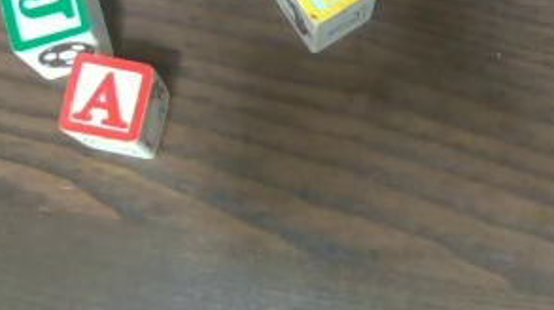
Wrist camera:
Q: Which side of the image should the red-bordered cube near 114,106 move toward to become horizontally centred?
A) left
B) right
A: B)
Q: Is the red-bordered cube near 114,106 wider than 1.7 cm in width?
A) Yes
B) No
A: A)
